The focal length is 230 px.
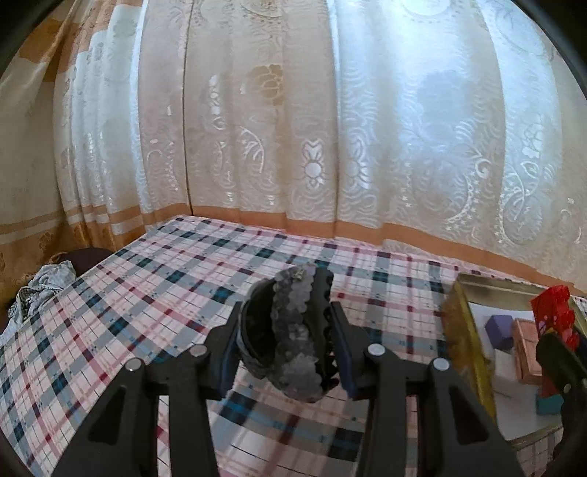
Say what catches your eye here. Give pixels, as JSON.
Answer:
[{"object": "red brick", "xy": [554, 308]}, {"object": "crumpled checked cloth", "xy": [40, 289]}, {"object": "purple block", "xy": [499, 328]}]

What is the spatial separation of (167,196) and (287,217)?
0.294 metres

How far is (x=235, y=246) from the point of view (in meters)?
0.356

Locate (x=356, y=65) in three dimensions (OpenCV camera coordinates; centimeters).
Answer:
(9.2, -24.6, 21.1)

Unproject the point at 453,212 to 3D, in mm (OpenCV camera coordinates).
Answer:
(260, -60, 276)

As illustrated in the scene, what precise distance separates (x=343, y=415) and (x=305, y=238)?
283 millimetres

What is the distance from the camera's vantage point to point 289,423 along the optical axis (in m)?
0.126

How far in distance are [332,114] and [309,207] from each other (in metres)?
0.156

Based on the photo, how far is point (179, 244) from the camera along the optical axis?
1.181ft

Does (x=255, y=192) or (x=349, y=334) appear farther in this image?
(x=255, y=192)

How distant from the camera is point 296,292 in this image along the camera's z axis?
4.21 inches

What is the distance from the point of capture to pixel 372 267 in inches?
11.95

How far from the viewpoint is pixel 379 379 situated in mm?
62

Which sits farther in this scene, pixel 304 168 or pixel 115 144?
pixel 115 144

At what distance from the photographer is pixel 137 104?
32.5 centimetres

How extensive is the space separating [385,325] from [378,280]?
7.8 cm

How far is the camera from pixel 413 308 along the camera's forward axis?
0.226 metres

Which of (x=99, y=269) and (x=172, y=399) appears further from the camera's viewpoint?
(x=99, y=269)
